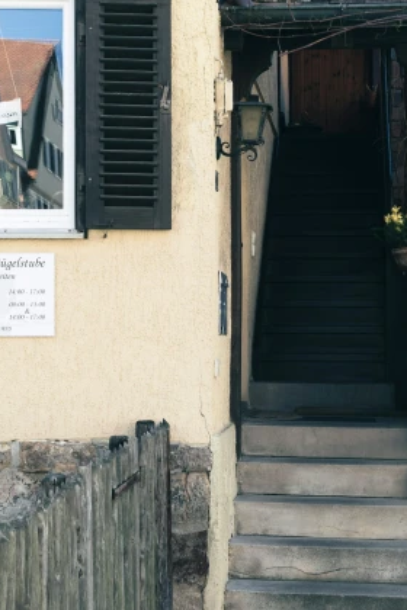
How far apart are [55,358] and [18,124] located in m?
1.33

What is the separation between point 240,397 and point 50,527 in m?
4.58

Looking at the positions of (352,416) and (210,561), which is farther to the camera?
(352,416)

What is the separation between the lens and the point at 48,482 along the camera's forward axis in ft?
15.5

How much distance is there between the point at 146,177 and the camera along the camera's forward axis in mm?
6966

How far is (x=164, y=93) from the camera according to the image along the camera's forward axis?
22.9 feet

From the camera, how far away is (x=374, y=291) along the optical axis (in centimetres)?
1185

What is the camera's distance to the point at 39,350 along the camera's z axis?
7.02 m

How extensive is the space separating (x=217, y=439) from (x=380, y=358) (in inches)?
161

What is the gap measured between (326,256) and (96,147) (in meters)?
5.85

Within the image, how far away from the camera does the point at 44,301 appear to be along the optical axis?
7013mm

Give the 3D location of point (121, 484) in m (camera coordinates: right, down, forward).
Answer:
(-0.35, 0.77, 5.42)

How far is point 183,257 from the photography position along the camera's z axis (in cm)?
702

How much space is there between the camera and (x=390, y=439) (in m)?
8.67

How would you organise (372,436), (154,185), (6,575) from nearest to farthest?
(6,575) → (154,185) → (372,436)

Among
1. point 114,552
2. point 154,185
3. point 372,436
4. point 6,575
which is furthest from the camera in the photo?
point 372,436

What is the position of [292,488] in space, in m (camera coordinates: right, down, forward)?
(0.59, 1.21, 8.33)

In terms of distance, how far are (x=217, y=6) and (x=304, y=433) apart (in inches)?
120

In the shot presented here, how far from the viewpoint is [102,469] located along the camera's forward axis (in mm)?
5034

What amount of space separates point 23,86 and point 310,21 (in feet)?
5.80

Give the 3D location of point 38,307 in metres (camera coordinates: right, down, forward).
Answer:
(-0.92, 0.01, 7.02)
